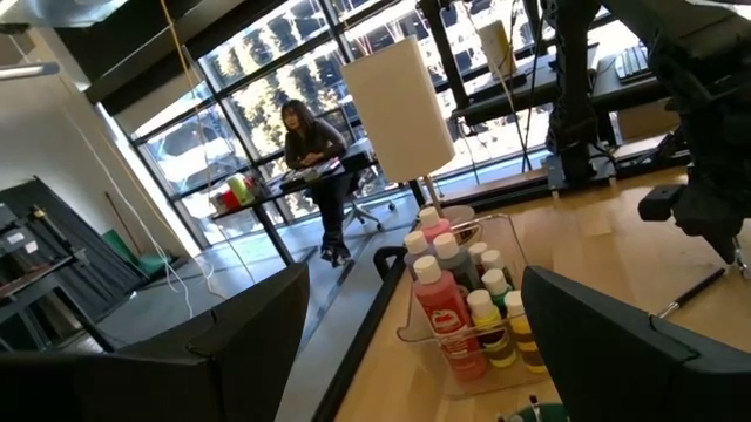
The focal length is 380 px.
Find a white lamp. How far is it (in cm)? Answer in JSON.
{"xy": [387, 77], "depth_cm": 68.3}
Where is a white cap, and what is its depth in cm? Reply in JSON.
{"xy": [494, 280], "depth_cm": 46.8}
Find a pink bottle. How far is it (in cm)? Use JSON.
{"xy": [437, 291], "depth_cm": 43.4}
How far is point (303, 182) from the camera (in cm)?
242.9
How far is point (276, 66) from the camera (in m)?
3.65
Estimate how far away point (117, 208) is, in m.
4.45
